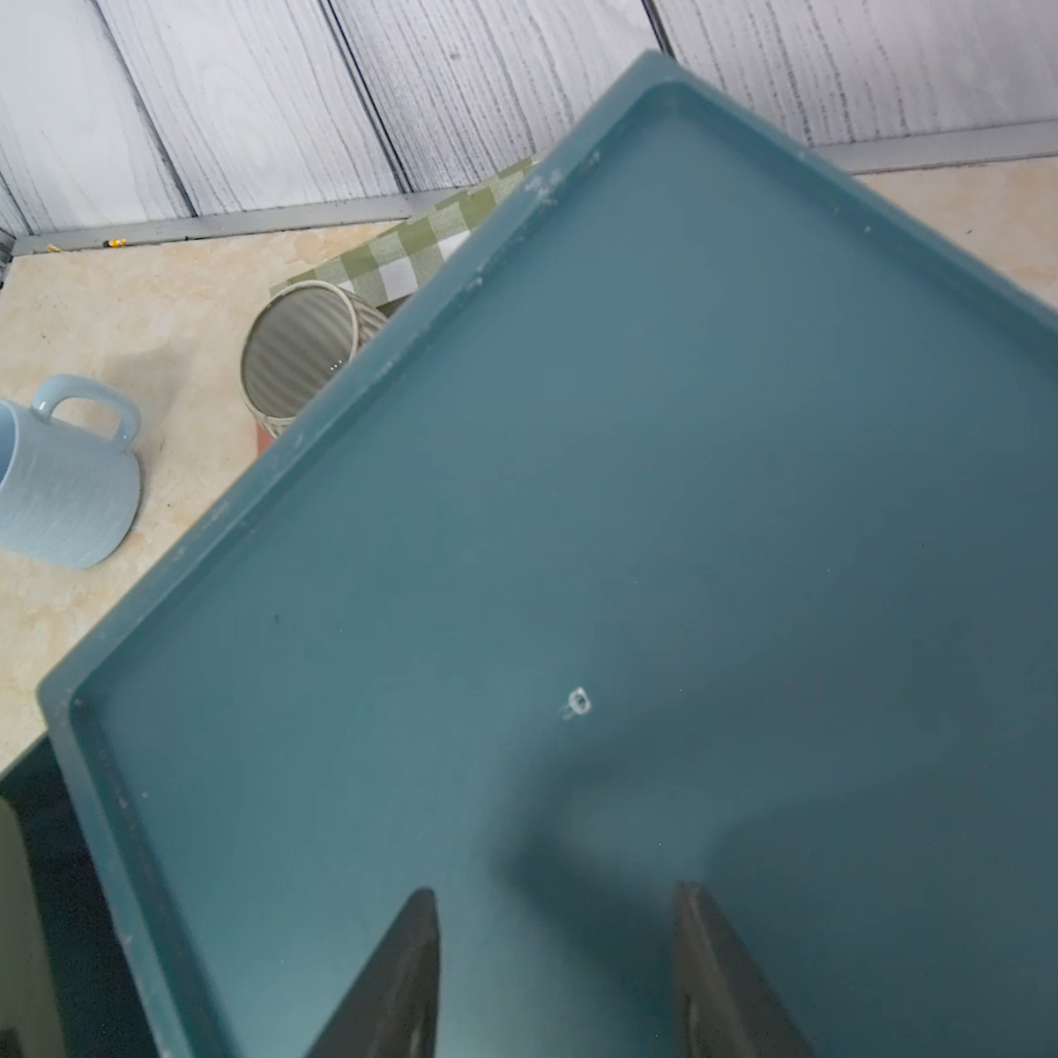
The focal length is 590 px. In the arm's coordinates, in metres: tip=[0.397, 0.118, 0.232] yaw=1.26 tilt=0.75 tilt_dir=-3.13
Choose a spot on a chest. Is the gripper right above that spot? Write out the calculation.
Chest: pixel (733, 549)
Spot straight below the gripper: (579, 886)
Gap right in the image ≈ 0.029 m
Gap up in the image ≈ 0.054 m
Image right, in the arm's axes = (cos(yaw), sin(yaw)) = (cos(1.26), sin(1.26)) = (0.306, 0.952)
Image up, in the arm's axes = (-sin(yaw), cos(yaw)) = (-0.952, 0.306)
Move = gap right × image right + gap up × image up = 0.029 × (0.306, 0.952) + 0.054 × (-0.952, 0.306) = (-0.043, 0.044) m
Goal = tip + move = (0.397, 0.118) + (-0.043, 0.044) = (0.354, 0.162) m
Length of the move = √((-0.043)² + 0.044²) = 0.062 m
Lined up (within 0.02 m)? 0.062 ≥ 0.02, so no
